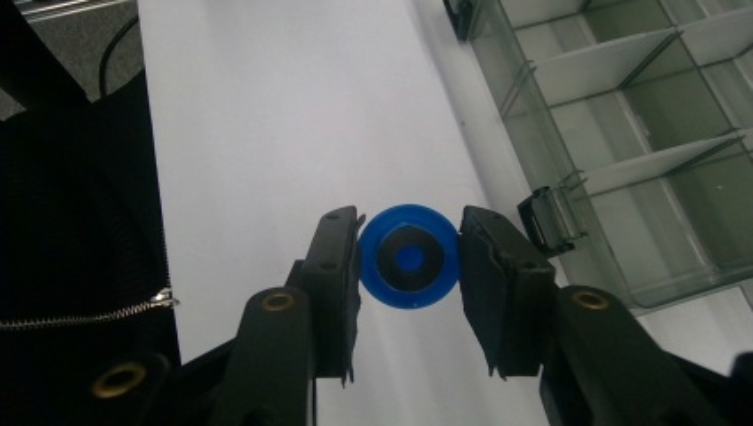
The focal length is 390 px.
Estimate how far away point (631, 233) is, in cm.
17.4
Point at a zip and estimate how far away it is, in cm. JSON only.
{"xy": [160, 300], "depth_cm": 22.9}
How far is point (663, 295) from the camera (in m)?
0.156
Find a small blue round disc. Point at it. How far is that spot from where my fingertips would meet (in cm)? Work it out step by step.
Where the fingertips would meet: at (406, 235), depth ≈ 11.2 cm
Small blue round disc: at (409, 236), depth ≈ 9.5 cm
Ahead = object depth − fingertip depth = 9.5 − 11.2 = -1.7 cm
Right of the fingertips ≈ -0.1 cm
Down from the fingertips ≈ -0.1 cm
Straight-line distance = √(ahead² + right² + down²) = √((-1.7)² + (-0.1)² + (-0.1)²) = 1.7 cm
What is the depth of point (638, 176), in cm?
16.7
